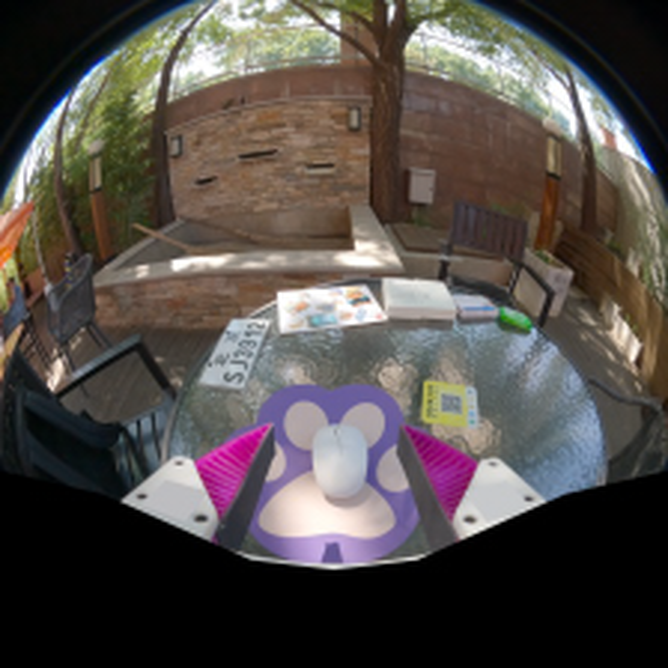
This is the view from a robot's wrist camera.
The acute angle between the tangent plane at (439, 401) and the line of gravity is 90°.
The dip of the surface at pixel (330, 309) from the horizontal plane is 1°.
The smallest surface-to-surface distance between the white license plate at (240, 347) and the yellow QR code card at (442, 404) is 0.263 m.
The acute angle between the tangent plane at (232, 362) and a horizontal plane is 1°.
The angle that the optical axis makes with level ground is 39°.
